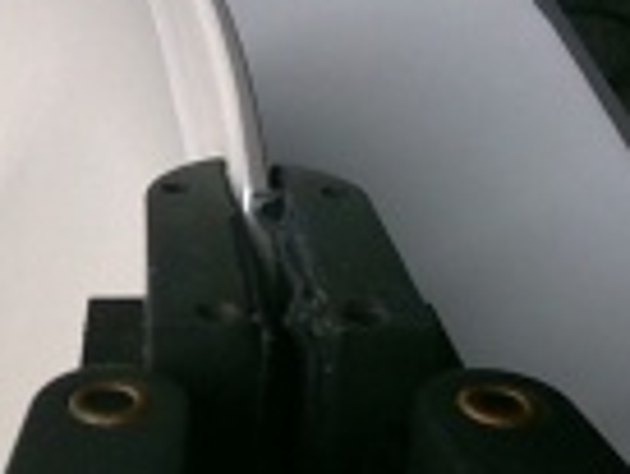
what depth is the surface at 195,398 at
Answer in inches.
3.1 inches

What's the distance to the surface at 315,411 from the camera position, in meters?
0.079 meters

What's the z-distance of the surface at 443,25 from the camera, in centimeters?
18.3 centimeters

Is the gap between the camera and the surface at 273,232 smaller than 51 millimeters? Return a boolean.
False

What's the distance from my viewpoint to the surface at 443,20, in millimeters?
184 millimeters

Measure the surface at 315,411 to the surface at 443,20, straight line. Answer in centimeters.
11.9 centimeters

